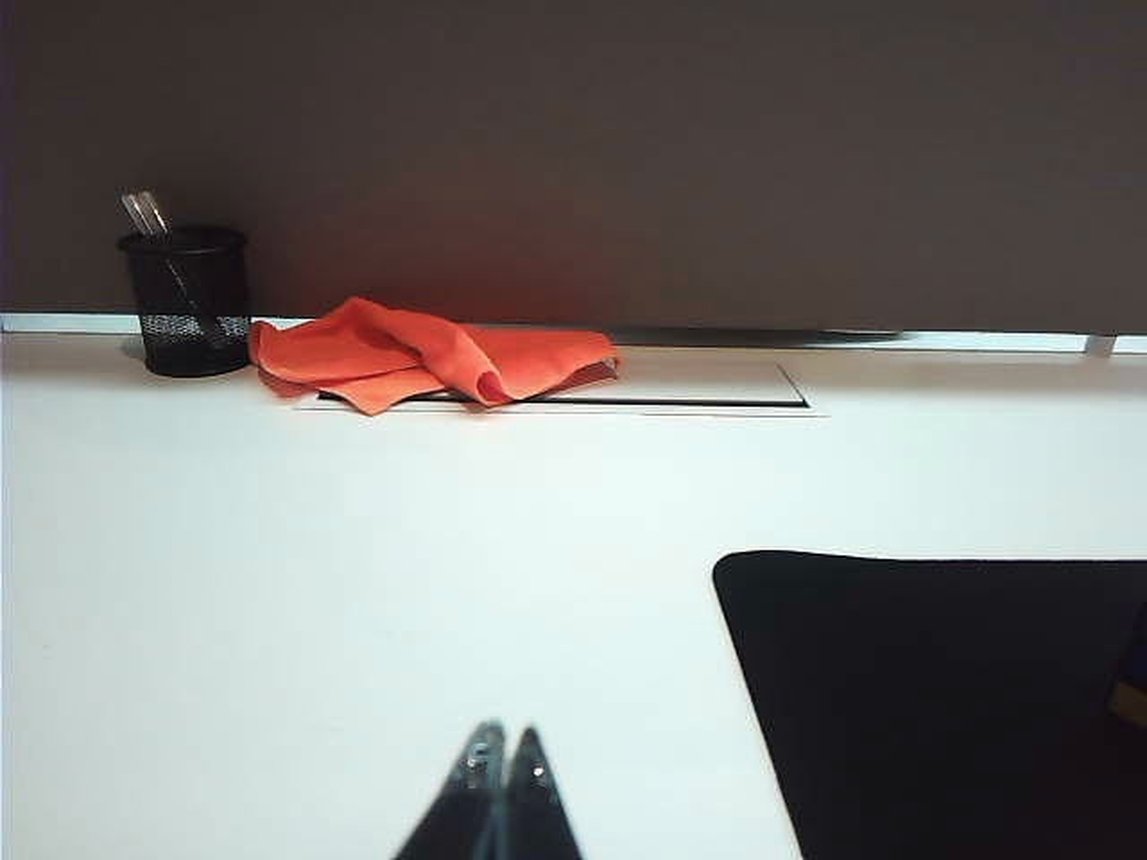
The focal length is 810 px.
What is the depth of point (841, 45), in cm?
62.6
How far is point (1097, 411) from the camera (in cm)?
64.0
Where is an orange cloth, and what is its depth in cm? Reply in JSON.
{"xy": [432, 352], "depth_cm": 63.4}
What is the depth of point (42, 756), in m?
0.30
